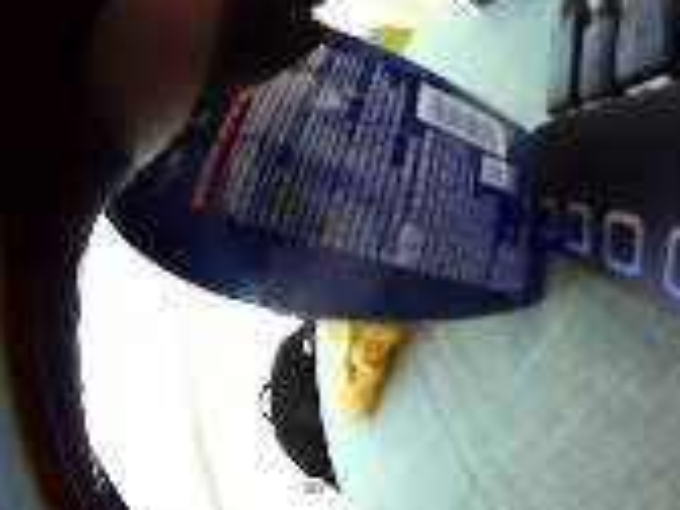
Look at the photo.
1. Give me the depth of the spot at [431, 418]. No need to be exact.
7 inches
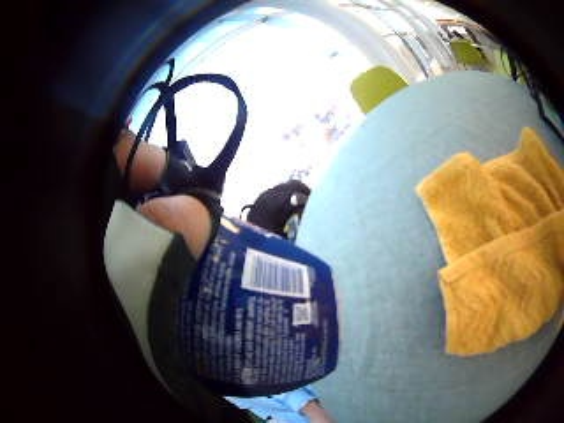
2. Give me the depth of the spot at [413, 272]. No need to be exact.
6 inches
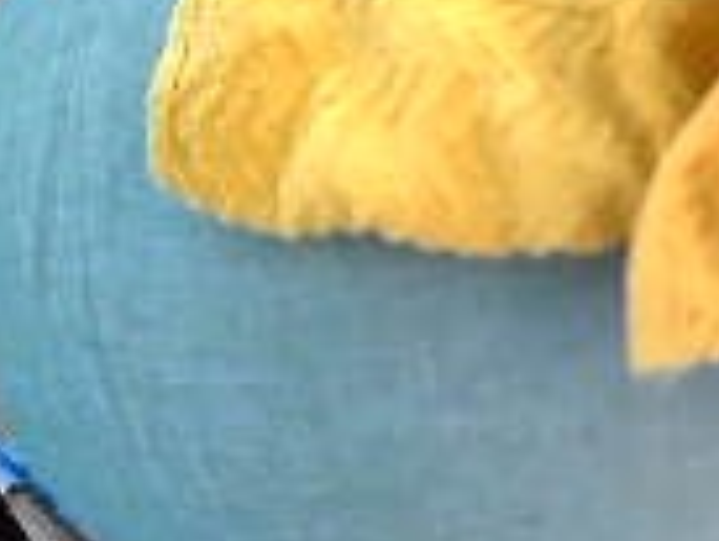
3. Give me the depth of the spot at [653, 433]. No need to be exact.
5 inches
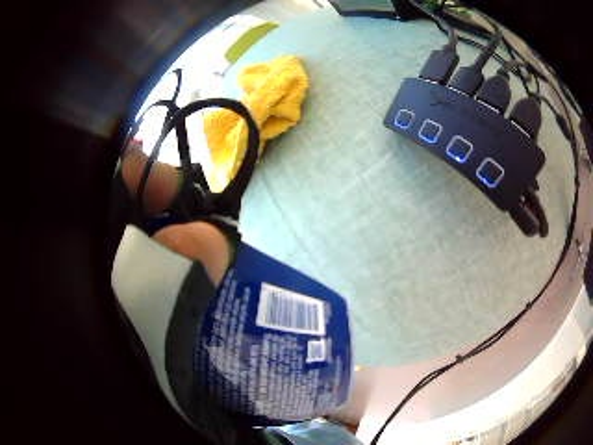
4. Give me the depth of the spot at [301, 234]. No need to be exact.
6 inches
